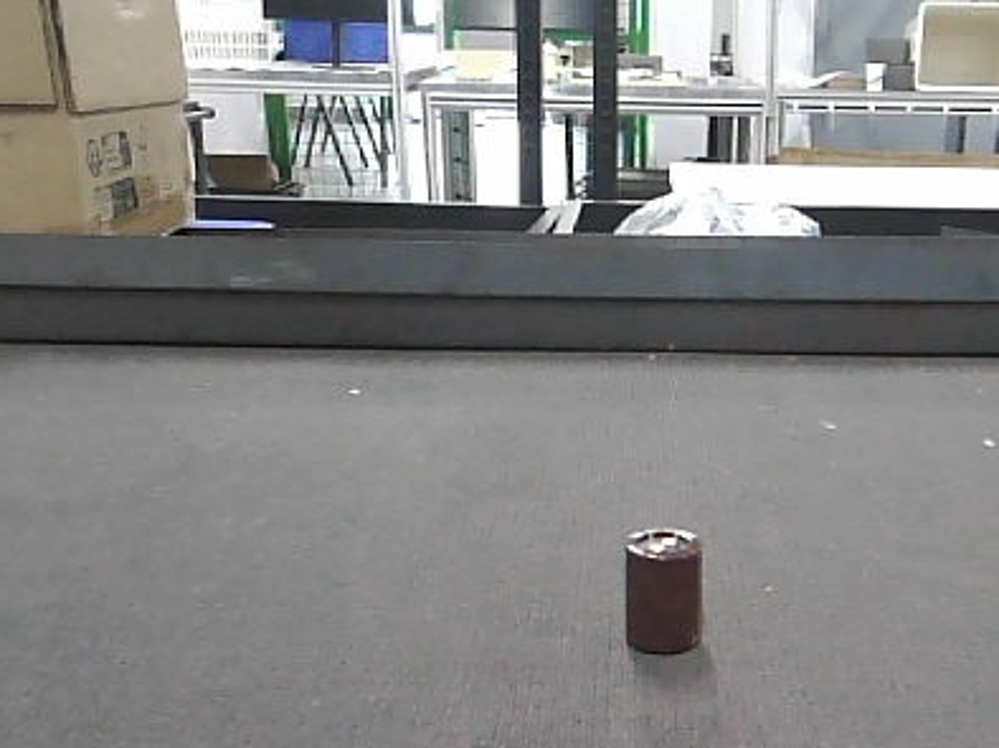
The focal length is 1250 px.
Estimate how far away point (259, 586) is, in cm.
53.6
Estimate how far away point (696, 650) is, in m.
0.491
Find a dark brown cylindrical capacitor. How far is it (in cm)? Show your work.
Location: (663, 556)
Edges: (663, 528), (663, 652)
Apparent size = 652 - 528 = 124 px
True size ≈ 4.9 cm
Distance from the camera = focal length · true size / apparent size = 1250 · 4.9 / 124 = 49.4 cm
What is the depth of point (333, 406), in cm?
76.5
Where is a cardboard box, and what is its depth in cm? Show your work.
Location: (3, 168)
Edges: (27, 110), (27, 232)
Apparent size = 232 - 110 = 122 px
True size ≈ 8.2 cm
Distance from the camera = focal length · true size / apparent size = 1250 · 8.2 / 122 = 84.0 cm
